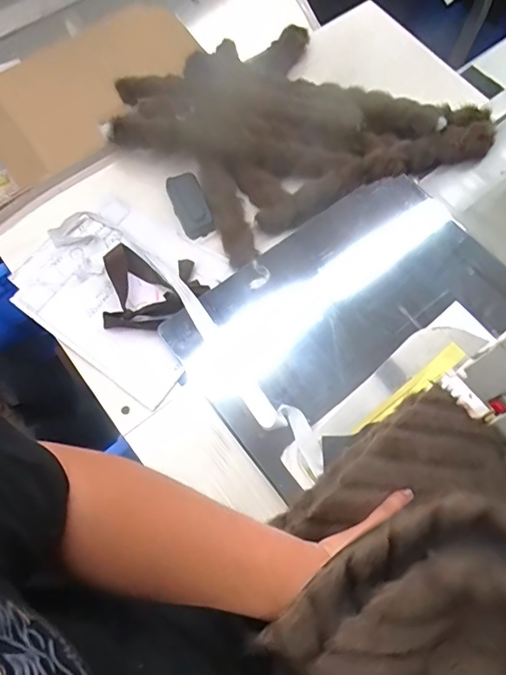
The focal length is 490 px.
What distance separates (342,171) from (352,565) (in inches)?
22.40

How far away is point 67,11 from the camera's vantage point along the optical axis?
3.037 ft

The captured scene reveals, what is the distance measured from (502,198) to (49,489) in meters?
0.76

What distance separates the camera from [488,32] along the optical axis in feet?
4.43

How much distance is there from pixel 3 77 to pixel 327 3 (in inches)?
30.02

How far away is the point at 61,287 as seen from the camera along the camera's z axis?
2.303 ft

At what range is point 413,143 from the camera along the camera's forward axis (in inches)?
29.17

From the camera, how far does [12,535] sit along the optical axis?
30.3 cm

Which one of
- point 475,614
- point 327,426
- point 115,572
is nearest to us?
point 475,614

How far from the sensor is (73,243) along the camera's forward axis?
72.7cm

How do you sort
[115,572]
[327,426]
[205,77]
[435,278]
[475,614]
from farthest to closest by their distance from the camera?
[205,77], [435,278], [327,426], [115,572], [475,614]

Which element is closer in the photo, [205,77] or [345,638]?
[345,638]

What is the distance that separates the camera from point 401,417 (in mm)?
501

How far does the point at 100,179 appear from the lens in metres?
0.75

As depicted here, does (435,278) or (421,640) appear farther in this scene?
(435,278)

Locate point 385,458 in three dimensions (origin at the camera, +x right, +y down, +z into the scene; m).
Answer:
(0.131, 0.120, 0.483)

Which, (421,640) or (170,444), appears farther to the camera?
(170,444)

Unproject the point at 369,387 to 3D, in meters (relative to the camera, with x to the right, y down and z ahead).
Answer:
(0.154, 0.066, 0.646)

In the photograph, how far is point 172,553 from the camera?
371 mm

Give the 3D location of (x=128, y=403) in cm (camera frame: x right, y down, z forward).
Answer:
(-16.8, 8.8, 65.9)

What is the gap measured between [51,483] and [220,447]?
1.004ft

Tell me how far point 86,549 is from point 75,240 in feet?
1.64

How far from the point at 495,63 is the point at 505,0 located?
1.634 ft
